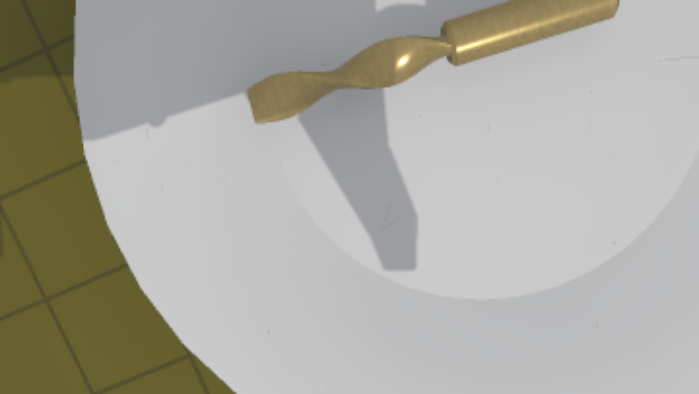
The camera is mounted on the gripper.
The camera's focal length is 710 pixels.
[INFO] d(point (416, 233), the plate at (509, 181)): 28 millimetres.
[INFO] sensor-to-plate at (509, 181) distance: 192 millimetres.
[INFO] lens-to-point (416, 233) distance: 192 millimetres.
